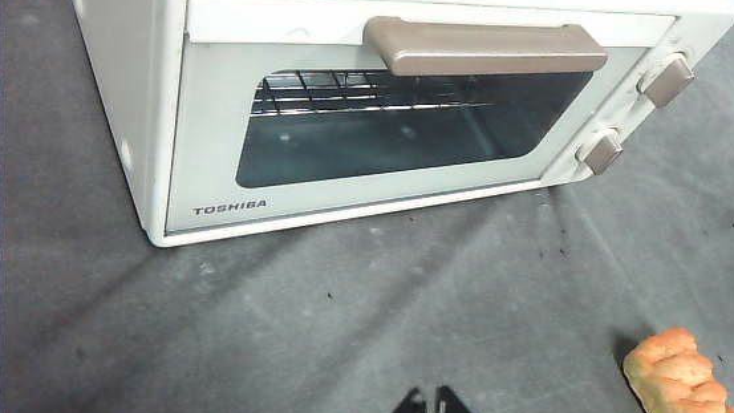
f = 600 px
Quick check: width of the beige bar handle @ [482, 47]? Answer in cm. The beige bar handle @ [482, 47] measures 2.4 cm across.
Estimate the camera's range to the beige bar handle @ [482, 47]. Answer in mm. The z-distance from the camera to the beige bar handle @ [482, 47] is 277 mm.
